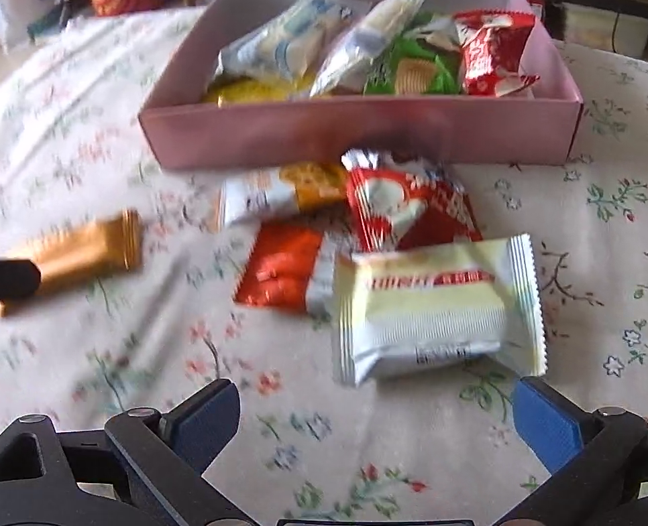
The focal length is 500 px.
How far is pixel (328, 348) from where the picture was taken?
21.3 centimeters
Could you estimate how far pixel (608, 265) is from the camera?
21.9 centimeters
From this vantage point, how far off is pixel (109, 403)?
20.6 centimeters
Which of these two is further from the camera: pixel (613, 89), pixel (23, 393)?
pixel (613, 89)
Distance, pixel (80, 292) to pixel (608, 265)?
27.5 centimeters
